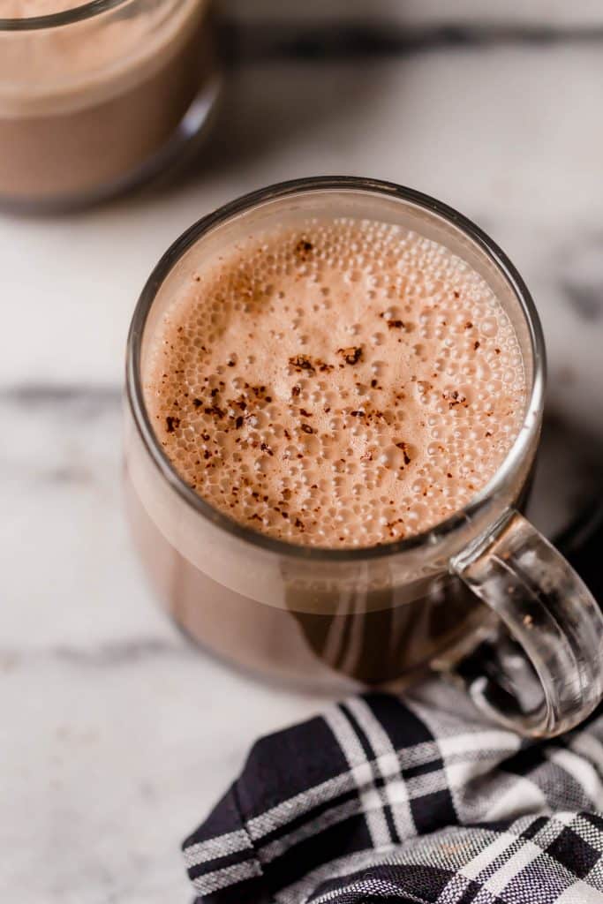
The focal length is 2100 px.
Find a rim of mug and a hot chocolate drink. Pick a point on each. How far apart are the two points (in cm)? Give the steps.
Rim of mug: pixel (353, 187), depth ≈ 44.0 cm
Hot chocolate drink: pixel (321, 433), depth ≈ 43.8 cm
Difference across the image ≈ 5.2 cm
Depth difference = 44.0 − 43.8 = 0.2 cm
Total distance = √(difference across the image² + depth difference²) = √(5.2² + 0.2²) = 5.2 cm
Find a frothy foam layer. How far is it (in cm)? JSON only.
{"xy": [337, 384], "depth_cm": 44.2}
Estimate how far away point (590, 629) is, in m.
0.42
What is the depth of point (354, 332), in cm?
44.7
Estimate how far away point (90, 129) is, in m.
0.49
